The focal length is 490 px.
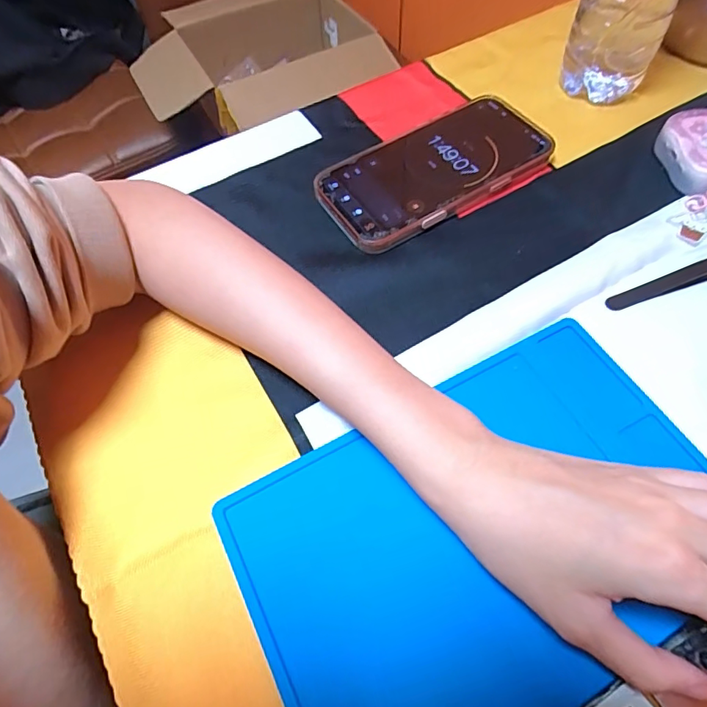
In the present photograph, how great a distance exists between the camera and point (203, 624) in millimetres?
223

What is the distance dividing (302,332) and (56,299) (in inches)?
4.53

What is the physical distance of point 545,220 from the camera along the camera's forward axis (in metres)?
0.336

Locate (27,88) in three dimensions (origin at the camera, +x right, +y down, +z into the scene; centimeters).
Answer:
(-66.7, -54.2, 99.8)

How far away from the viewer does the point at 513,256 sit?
31.6 cm

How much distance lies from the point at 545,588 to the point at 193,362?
216 millimetres

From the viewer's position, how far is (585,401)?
0.266 metres

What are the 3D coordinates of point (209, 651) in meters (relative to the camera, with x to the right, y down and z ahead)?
(-0.064, 0.132, 0.217)

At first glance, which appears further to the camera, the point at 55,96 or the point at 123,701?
the point at 55,96

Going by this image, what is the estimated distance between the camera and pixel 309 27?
0.919 meters

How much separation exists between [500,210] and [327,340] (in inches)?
7.21

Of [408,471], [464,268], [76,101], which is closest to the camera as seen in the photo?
[408,471]

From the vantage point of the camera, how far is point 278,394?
27.5 cm

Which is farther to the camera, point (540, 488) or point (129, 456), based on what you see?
point (129, 456)

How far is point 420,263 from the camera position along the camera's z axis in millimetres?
317

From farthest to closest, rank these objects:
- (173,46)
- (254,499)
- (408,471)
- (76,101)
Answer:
1. (76,101)
2. (173,46)
3. (254,499)
4. (408,471)

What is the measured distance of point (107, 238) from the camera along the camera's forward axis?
261 millimetres

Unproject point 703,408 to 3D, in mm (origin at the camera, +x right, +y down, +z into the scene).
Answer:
(190, 30, 264)

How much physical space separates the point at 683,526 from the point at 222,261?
238mm

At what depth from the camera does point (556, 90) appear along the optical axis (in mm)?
402

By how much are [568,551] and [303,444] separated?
0.136 meters

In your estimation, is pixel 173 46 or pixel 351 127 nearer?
pixel 351 127

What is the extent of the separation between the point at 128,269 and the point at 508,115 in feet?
0.954
